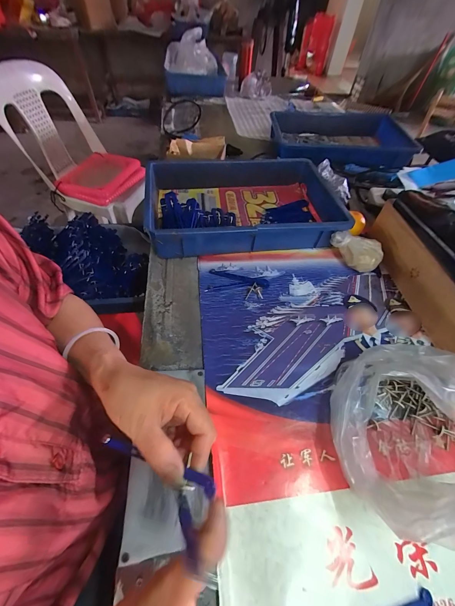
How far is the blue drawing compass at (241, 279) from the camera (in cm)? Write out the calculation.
Edge pixels: (206, 287), (269, 284)
Physical span ≈ 12.3 cm
Apparent span = √((269 - 206)² + (287 - 284)²) = 63 px
Focal length ≈ 250 px
Depth = focal length × physical span / apparent span = 250 × 12.3 / 63 = 48.8 cm
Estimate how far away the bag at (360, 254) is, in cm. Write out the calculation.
Edge pixels: (330, 242), (382, 259)
Physical span ≈ 11.7 cm
Apparent span = √((382 - 330)² + (259 - 242)²) = 55 px
Depth = focal length × physical span / apparent span = 250 × 11.7 / 55 = 53.2 cm
